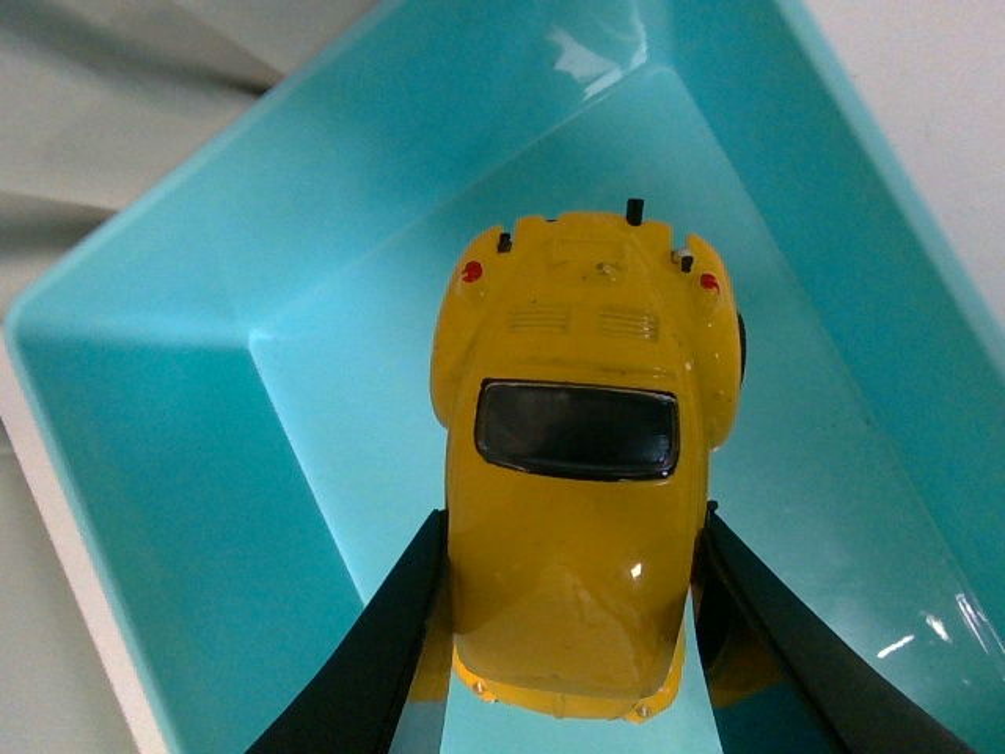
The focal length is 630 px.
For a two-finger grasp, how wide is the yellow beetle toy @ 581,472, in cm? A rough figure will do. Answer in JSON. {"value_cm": 4}
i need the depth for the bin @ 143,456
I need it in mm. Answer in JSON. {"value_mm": 215}
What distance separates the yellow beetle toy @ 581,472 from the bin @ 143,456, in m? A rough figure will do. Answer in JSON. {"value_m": 0.19}
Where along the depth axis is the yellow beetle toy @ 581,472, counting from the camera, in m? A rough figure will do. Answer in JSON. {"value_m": 0.08}
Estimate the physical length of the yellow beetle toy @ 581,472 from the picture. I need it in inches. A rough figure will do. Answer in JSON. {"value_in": 3}
